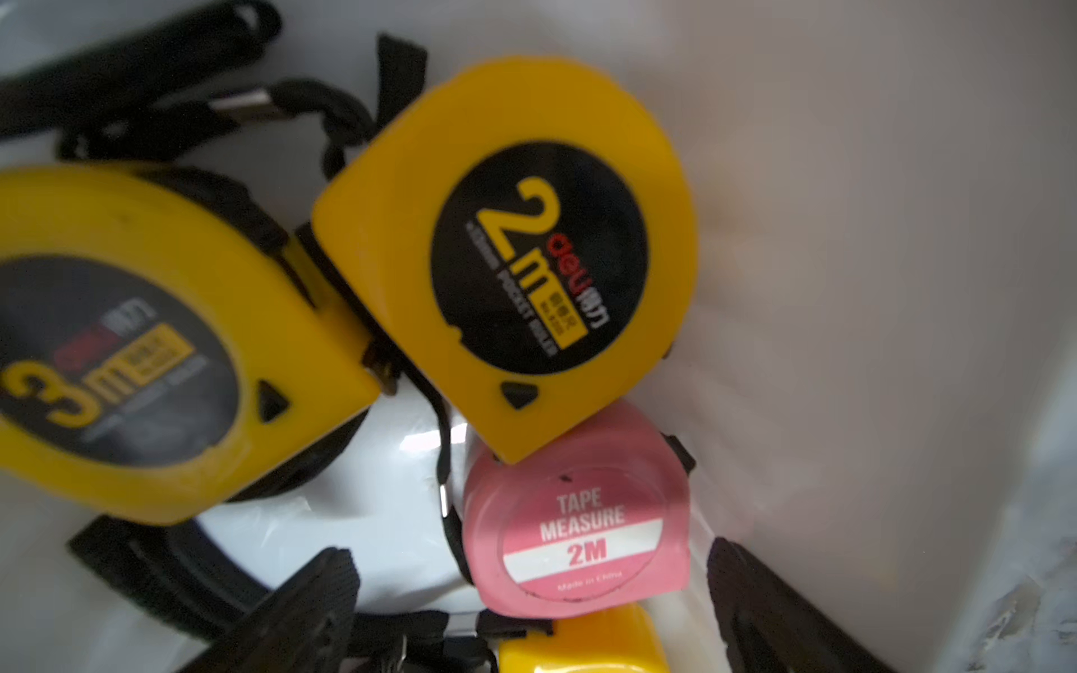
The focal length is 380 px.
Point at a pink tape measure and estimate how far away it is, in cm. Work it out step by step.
Position in the image: (577, 523)
Edges: (464, 544), (688, 485)
Span in the image = sqrt((688 - 464)^2 + (544 - 485)^2) = 232 px
Actual span: about 5.7 cm
Distance = focal length * actual span / span in the image = 380 * 5.7 / 232 = 9.3 cm
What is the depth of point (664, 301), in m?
0.065
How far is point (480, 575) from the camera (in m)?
0.094
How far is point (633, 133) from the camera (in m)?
0.056
